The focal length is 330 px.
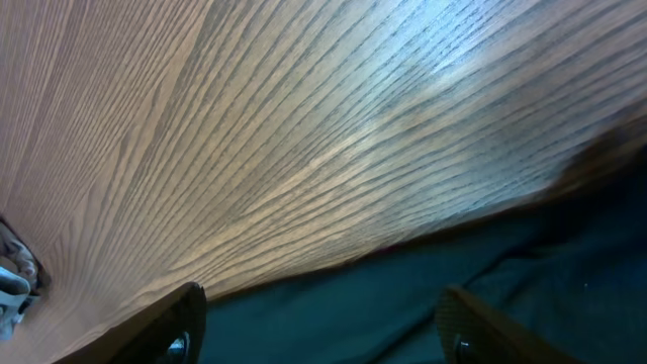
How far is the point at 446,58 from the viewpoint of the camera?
6.51 inches

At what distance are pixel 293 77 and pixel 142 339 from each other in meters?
0.171

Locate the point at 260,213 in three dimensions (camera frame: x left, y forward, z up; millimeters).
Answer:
(48, 259, -26)

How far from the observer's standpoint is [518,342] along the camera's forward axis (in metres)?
0.060

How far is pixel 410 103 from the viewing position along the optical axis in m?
0.181

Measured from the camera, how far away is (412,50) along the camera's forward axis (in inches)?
6.71

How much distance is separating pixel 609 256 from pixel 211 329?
33.4cm

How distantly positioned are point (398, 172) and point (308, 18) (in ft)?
0.340

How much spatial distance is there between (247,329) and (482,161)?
0.857ft

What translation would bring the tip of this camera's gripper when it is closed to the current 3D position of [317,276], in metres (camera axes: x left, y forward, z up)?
(0.002, 0.163, -0.040)

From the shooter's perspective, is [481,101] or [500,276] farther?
[500,276]

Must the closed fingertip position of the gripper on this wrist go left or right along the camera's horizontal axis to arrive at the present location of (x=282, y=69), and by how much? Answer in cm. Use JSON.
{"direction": "left", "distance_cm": 2.4}

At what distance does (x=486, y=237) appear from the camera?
189 millimetres

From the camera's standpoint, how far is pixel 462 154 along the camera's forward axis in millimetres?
179

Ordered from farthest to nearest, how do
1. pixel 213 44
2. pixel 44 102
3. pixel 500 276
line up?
pixel 44 102
pixel 213 44
pixel 500 276

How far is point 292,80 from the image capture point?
0.672 ft

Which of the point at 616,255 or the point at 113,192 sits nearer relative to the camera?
the point at 616,255

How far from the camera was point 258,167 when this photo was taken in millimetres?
242

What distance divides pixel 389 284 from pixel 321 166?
3.73 inches

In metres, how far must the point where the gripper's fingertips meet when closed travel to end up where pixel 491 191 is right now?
0.130

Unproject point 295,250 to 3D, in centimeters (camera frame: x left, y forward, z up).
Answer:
(2.0, 25.7, -5.5)

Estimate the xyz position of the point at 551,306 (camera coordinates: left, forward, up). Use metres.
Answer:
(-0.130, 0.183, -0.071)

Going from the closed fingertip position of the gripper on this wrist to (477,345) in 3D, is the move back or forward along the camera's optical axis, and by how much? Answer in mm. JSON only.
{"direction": "back", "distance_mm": 22}

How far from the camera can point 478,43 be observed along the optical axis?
0.516 ft

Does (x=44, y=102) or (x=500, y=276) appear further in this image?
(x=44, y=102)

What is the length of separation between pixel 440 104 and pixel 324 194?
9.5 centimetres

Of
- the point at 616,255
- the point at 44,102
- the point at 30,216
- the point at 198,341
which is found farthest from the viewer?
the point at 30,216
